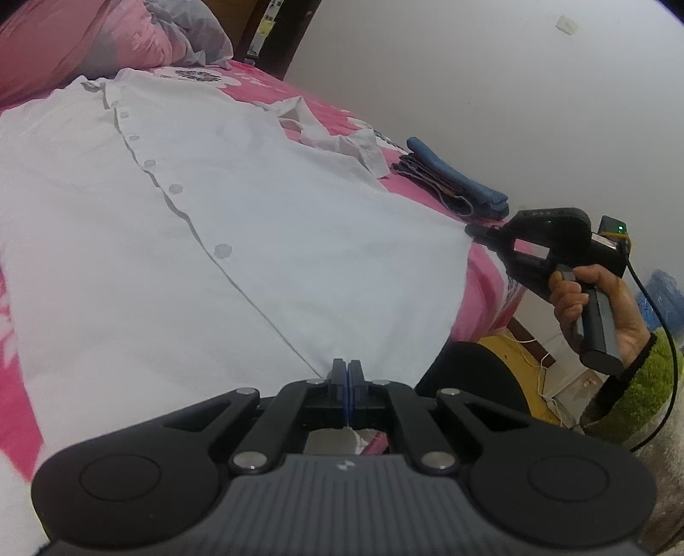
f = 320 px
Could you work out the distance between the surface at (258, 166) and the surface at (482, 171) in feet? Return JSON.
Answer: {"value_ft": 4.1}
What's the depth of the surface at (482, 171) in this frame in feet? Return JSON.
Answer: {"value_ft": 4.2}
Is the surface at (504, 167) farther from the camera than the surface at (571, 144)? Return JSON.
Answer: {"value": true}
How far off is the surface at (429, 102) from whoever took this picture in feet? Return JSON.
Answer: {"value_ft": 4.3}
What distance is the surface at (258, 166) from the camera at in feet? Return JSON.
Answer: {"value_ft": 1.0}
What's the camera's distance to the surface at (335, 229) in feet? Return JSON.
Answer: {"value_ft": 0.9}
